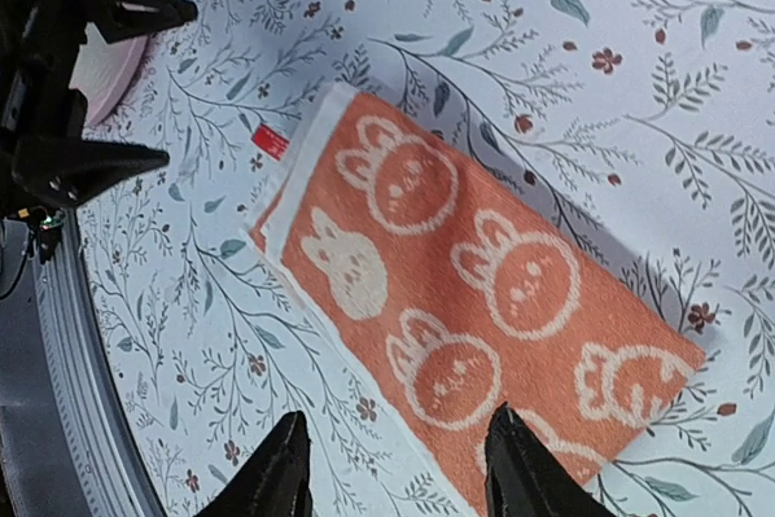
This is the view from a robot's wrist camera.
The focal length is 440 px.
Operator: What's the approach-axis offset to the small red label from the fingertips, in centimetres?
Robot: Around 21.8 cm.
Operator: How far to the left or right of where the gripper is pointing is the small red label, in centimetres?
Robot: 8.5 cm left.
Operator: The towel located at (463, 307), left or right of the fingertips, and how much, in centimetres?
Robot: 3.3 cm right.
Operator: gripper pushed 7 cm where it points... still short of the towel? Reply YES or NO.
Robot: YES.
